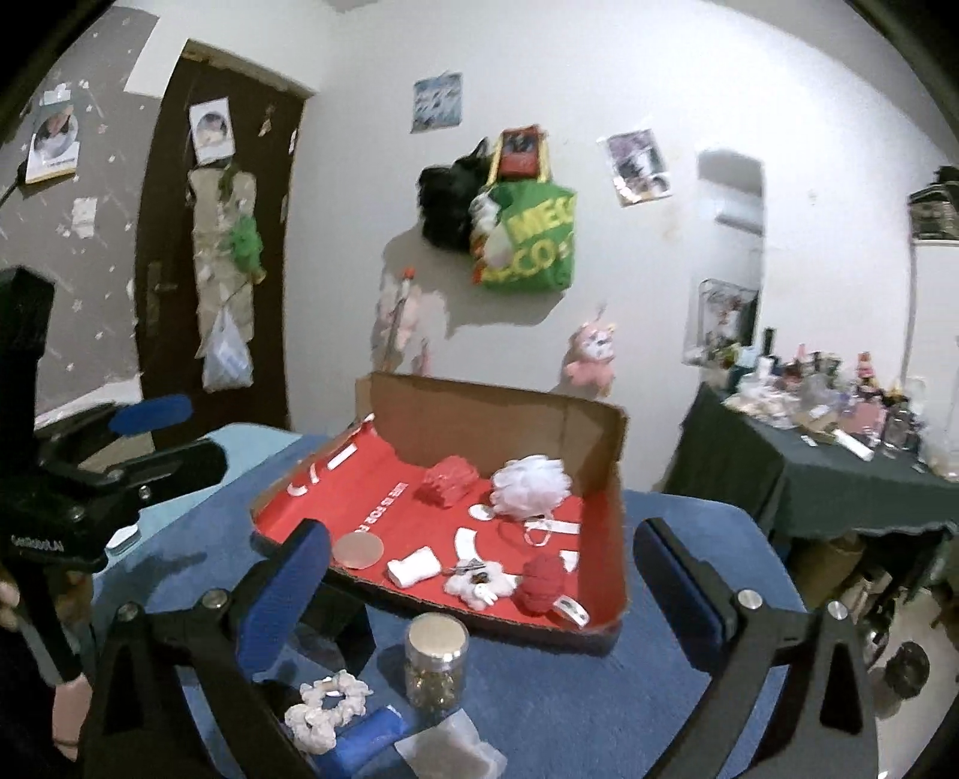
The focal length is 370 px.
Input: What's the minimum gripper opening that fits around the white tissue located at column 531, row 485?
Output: 93 millimetres
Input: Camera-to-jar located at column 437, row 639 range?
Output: 192 millimetres
